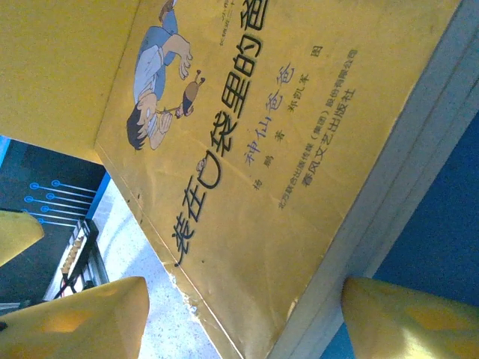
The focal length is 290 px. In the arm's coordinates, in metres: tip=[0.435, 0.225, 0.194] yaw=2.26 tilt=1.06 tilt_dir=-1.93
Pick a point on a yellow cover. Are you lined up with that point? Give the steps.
Yellow cover: pixel (243, 192)
Spot straight below the gripper: (244, 291)
Error right in the image ~ 0.005 m
Error up in the image ~ 0.031 m
Image right, in the arm's axes = (cos(yaw), sin(yaw)) = (cos(2.26), sin(2.26)) = (-0.636, 0.772)
Image up, in the arm's axes = (-sin(yaw), cos(yaw)) = (-0.772, -0.636)
Move = error right * image right + error up * image up = 0.005 * (-0.636, 0.772) + 0.031 * (-0.772, -0.636) = (-0.027, -0.016) m
Target = tip + move = (0.435, 0.225) + (-0.027, -0.016) = (0.408, 0.209) m
Distance to move = sqrt((-0.027)**2 + (-0.016)**2) = 0.031 m
Lined up (within 0.02 m)? 0.031 >= 0.02, so no
